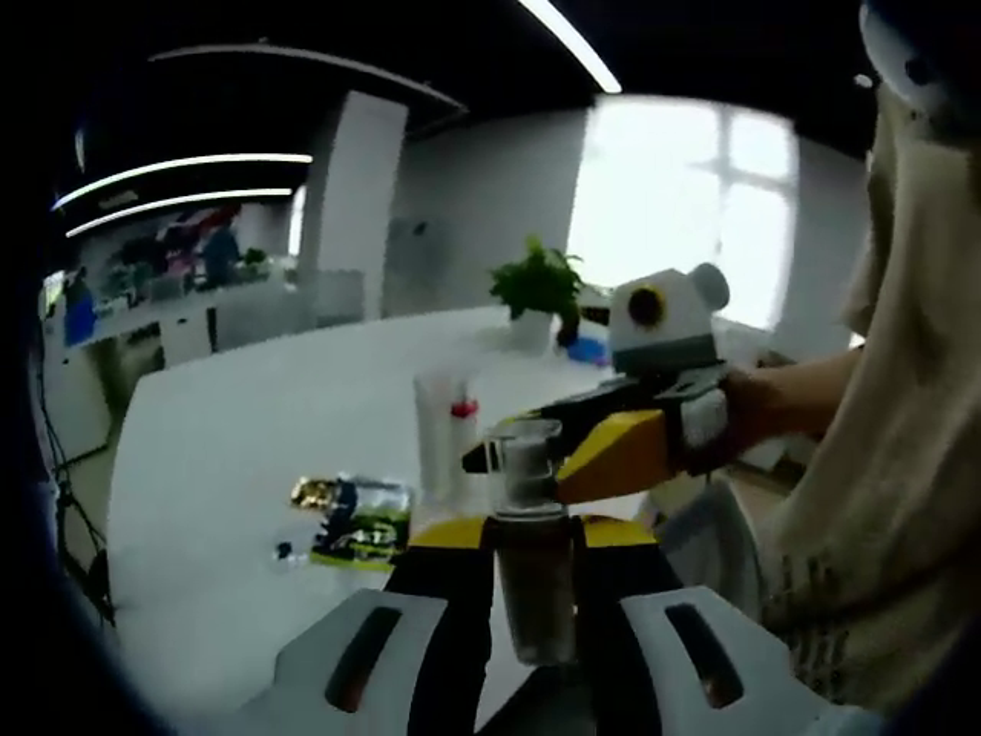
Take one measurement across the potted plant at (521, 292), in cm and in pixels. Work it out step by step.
Physical size ≈ 31.7 cm
Endpoints: (491, 292), (578, 292)
Size in the image = 578 − 491 = 87 px
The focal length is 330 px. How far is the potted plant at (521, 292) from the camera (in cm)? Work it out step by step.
Distance from the camera = focal length × physical size ÷ size in the image = 330 × 31.7 ÷ 87 = 120.2 cm
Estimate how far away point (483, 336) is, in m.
1.21
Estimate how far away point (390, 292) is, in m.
3.49
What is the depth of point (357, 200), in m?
2.20
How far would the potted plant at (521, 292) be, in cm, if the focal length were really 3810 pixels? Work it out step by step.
Distance from the camera = focal length × physical size ÷ size in the image = 3810 × 31.7 ÷ 87 = 1388.2 cm
